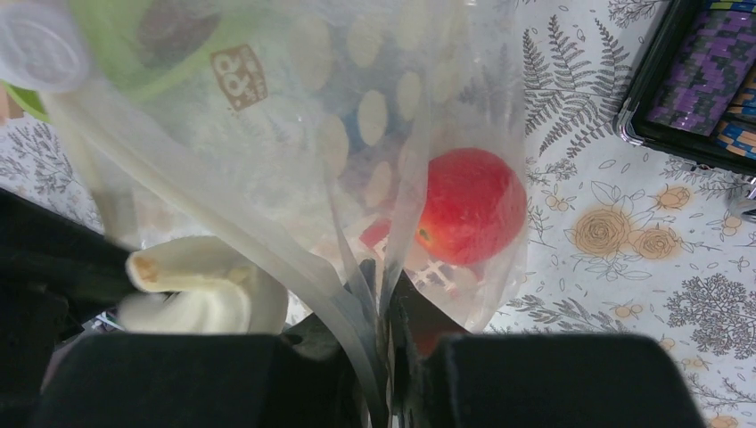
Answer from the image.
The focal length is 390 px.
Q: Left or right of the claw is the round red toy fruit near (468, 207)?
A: right
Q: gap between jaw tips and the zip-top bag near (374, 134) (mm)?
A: ~189 mm
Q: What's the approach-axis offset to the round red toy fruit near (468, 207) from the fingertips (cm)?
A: ~8.1 cm
